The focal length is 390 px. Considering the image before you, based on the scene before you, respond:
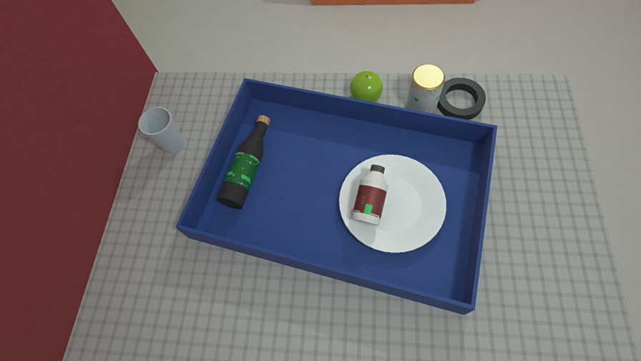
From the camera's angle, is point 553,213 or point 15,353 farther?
point 553,213

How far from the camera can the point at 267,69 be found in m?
1.929

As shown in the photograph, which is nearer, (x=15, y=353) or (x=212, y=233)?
(x=15, y=353)

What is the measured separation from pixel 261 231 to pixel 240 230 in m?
0.049

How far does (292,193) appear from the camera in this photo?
900mm

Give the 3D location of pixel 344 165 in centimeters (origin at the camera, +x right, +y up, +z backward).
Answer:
(5.6, 3.5, -92.1)

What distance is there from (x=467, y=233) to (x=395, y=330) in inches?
9.93

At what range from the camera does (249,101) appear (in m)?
1.008

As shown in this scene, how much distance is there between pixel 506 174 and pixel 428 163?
6.88 inches

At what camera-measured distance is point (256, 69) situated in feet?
6.353

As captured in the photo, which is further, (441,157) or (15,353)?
(441,157)

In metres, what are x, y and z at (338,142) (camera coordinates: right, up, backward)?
(0.044, 0.091, -0.949)

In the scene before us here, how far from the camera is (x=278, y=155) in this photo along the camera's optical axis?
947mm

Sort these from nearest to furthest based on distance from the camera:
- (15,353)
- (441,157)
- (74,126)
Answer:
(15,353) < (74,126) < (441,157)

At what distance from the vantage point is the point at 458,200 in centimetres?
86.3

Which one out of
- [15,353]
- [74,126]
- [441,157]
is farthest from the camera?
[441,157]

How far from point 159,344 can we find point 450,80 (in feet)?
2.918

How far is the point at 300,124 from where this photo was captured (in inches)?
38.58

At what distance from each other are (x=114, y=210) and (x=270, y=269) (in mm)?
405

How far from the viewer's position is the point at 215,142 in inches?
35.03

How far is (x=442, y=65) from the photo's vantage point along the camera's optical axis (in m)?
1.859

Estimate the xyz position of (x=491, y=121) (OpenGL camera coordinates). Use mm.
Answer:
(415, 143, -946)

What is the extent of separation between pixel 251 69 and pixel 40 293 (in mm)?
1441
